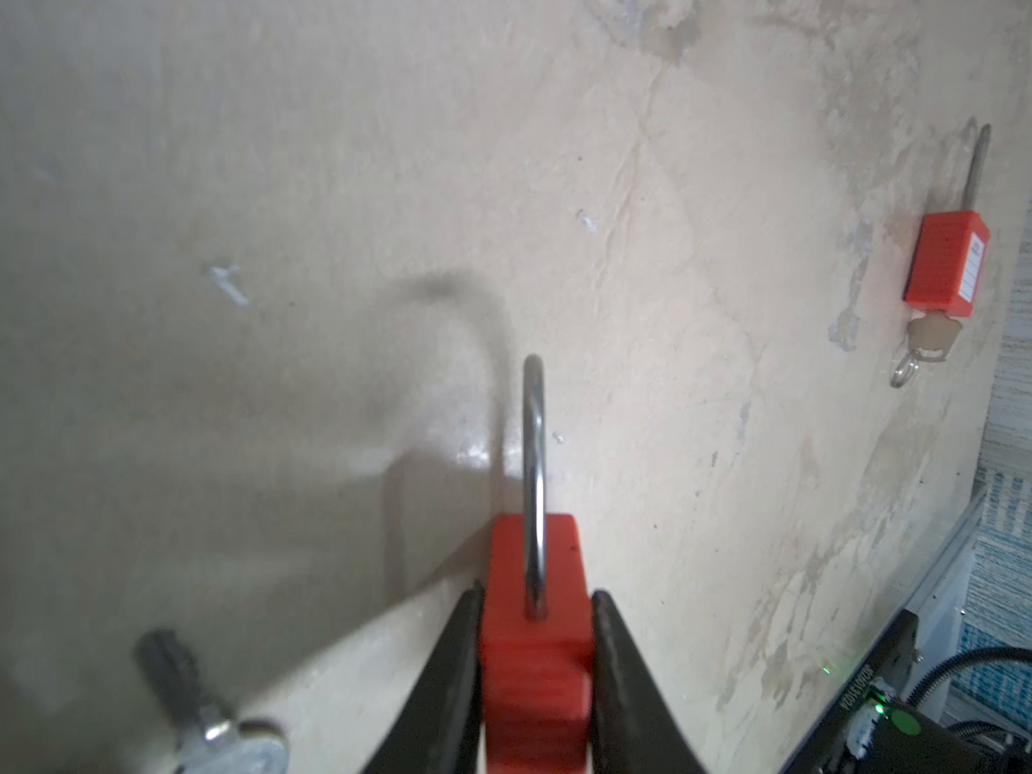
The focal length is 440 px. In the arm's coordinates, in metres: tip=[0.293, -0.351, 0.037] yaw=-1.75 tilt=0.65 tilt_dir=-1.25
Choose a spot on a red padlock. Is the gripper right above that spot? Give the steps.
Red padlock: at (564, 551)
Where the gripper would land: (482, 564)
Offset right in the picture: about 0.009 m
Offset up in the picture: about 0.011 m
Picture right, in the arm's axes = (cos(yaw), sin(yaw)) = (cos(-1.75), sin(-1.75)) = (-0.178, -0.984)
Picture up, in the arm's axes = (-sin(yaw), cos(yaw)) = (0.984, -0.178)
Move = offset right * picture right + offset up * picture up = 0.009 * (-0.178, -0.984) + 0.011 * (0.984, -0.178) = (0.009, -0.011) m
New position = tip + move = (0.293, -0.351) + (0.009, -0.011) = (0.302, -0.362) m
Length of the move = sqrt(0.009^2 + (-0.011)^2) = 0.014 m
Lined up (within 0.02 m)? 0.014 < 0.02, so yes
